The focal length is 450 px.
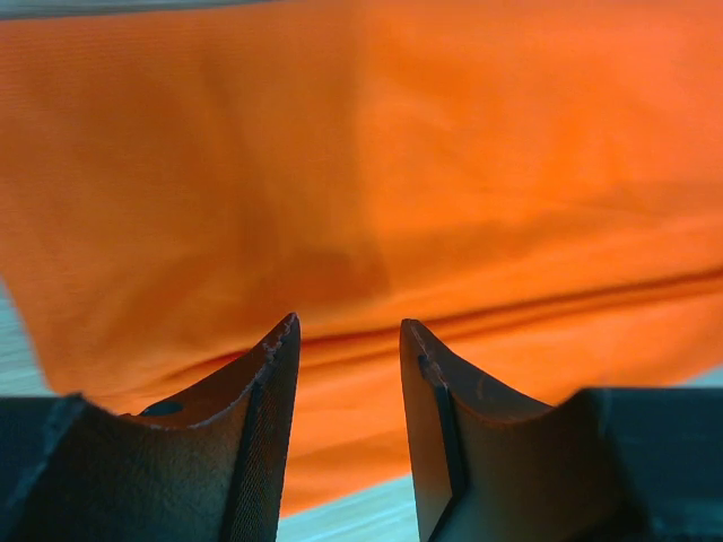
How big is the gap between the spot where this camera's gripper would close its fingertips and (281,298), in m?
0.03

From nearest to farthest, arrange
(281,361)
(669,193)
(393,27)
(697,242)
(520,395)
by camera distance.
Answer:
(520,395), (281,361), (393,27), (669,193), (697,242)

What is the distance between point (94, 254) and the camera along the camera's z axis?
13.3 centimetres

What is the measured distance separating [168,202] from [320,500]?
7.12 inches

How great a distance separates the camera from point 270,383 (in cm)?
9.3

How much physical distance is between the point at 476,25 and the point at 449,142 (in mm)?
37

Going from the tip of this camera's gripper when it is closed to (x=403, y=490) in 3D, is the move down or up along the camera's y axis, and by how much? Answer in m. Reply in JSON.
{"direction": "down", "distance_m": 0.116}

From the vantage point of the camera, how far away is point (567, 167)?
0.583 ft

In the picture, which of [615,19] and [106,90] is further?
[615,19]

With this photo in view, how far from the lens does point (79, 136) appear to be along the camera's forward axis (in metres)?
0.12

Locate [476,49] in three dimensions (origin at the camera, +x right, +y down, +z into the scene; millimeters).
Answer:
(36, -72, 141)

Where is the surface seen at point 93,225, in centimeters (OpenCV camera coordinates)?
(-8.0, -1.4, 13.0)

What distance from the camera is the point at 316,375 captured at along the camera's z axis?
189mm

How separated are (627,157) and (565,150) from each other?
0.116ft

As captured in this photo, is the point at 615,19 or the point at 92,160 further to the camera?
the point at 615,19

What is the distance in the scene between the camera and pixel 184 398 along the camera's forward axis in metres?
0.08

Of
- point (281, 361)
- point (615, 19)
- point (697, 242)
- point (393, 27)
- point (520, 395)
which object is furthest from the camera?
point (697, 242)

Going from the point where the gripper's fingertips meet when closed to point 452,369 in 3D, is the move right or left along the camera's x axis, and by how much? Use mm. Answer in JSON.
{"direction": "right", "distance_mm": 23}

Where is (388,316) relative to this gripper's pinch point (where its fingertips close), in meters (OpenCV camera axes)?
(0.014, 0.000, 0.038)

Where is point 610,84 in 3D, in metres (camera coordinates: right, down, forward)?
(0.093, -0.071, 0.165)

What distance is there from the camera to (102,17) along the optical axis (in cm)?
10.7

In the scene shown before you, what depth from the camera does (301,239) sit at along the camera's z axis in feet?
0.52

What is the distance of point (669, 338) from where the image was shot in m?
0.28

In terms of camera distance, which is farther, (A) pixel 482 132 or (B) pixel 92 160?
(A) pixel 482 132

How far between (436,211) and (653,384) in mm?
236

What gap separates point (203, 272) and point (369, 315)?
6.8 centimetres

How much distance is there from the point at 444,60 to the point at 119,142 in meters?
0.10
